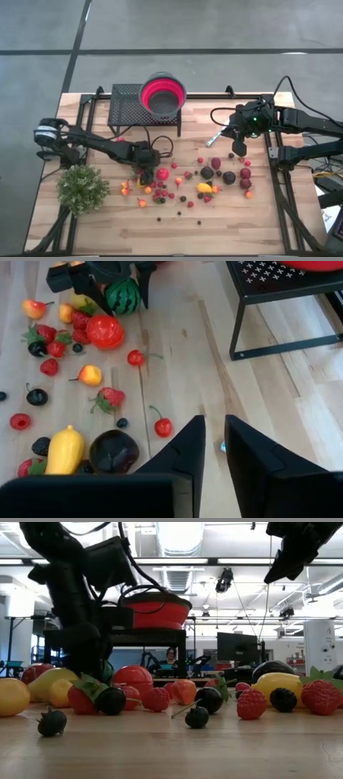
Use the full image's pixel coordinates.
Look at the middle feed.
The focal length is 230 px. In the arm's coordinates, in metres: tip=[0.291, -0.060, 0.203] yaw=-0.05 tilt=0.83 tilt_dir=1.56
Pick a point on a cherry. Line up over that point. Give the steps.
Cherry: at (162, 427)
Spot straight below the gripper: (211, 478)
Error right in the image ~ -0.064 m
Error up in the image ~ 0.062 m
Image right, in the arm's axes = (cos(yaw), sin(yaw)) = (cos(-0.05), sin(-0.05)) = (0.999, -0.050)
Image up, in the arm's axes = (-sin(yaw), cos(yaw)) = (0.050, 0.999)
Move = error right * image right + error up * image up = -0.064 * (0.999, -0.050) + 0.062 * (0.050, 0.999) = (-0.061, 0.065) m
New position = tip + move = (0.291, -0.060) + (-0.061, 0.065) = (0.230, 0.005) m
Length of the move = sqrt((-0.061)**2 + 0.065**2) = 0.089 m
Lined up already (within 0.02 m)? 0.089 >= 0.02, so no
